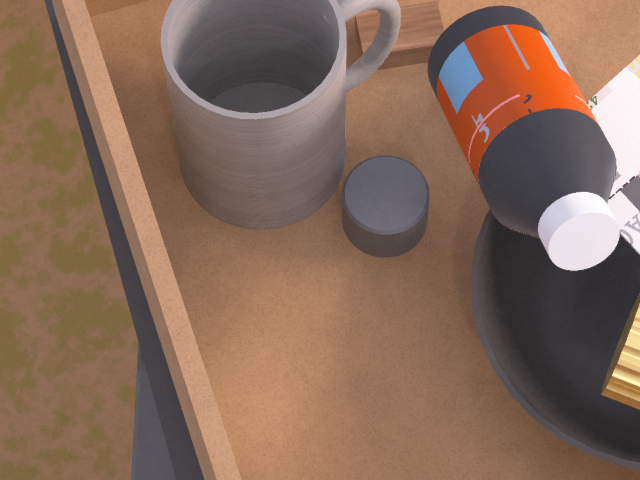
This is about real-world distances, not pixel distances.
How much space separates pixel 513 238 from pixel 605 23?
14.1 centimetres

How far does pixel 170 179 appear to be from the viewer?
3.243 ft

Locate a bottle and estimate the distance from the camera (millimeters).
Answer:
[527, 133], 839 millimeters

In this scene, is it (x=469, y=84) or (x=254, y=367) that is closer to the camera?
(x=469, y=84)

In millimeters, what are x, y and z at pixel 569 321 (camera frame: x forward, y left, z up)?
(952, -115, -37)

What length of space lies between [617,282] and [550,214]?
0.15 meters

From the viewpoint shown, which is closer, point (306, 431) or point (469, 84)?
point (469, 84)

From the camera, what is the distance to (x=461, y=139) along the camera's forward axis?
87.8 centimetres

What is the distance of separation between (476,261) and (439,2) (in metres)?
0.17

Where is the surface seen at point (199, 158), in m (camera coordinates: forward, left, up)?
(0.930, 0.054, 0.037)

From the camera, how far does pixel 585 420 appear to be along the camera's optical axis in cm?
92.0

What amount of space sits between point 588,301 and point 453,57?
141 mm

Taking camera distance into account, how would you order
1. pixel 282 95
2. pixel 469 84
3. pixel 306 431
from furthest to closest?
pixel 282 95 → pixel 306 431 → pixel 469 84

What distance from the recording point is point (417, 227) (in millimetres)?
953

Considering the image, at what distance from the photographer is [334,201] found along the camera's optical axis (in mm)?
983

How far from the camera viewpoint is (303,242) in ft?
3.20

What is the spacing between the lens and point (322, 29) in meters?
0.93

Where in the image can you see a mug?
(259, 76)

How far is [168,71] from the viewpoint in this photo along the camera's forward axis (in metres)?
0.88
